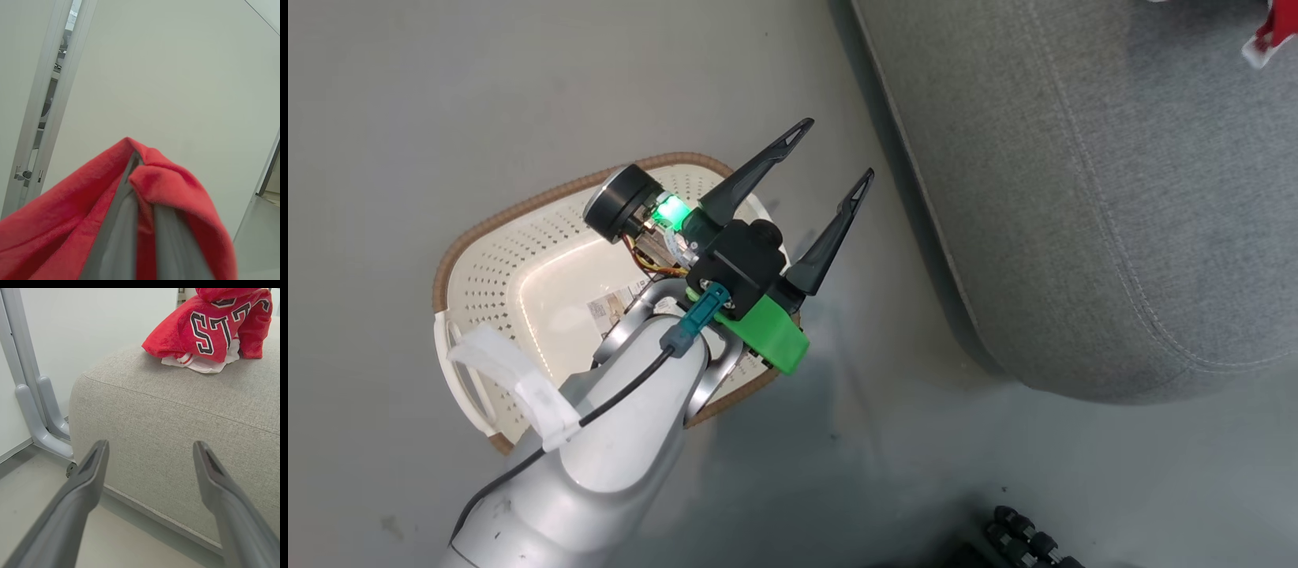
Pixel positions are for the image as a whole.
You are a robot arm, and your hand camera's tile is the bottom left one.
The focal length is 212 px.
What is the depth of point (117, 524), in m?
0.492
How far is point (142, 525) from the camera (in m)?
0.493
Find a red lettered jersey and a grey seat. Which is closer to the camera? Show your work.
Red lettered jersey: at (209, 327), depth: about 30.6 cm
Grey seat: at (256, 417), depth: about 26.4 cm
Compare the depths: 26.4 < 30.6
Answer: grey seat
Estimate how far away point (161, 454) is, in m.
0.314
